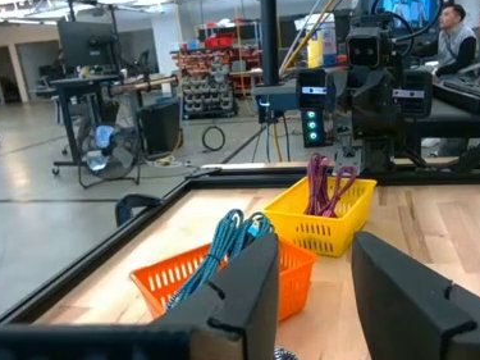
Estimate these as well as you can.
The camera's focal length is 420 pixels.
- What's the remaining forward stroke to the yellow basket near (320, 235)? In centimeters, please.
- 37.3cm.
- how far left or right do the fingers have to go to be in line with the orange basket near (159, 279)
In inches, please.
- Left 5.3in.
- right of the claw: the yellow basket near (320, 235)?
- Yes.
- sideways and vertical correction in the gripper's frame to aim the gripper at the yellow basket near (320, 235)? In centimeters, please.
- Right 4.3cm, down 19.4cm.
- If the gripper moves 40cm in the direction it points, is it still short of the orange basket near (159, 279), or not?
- No.
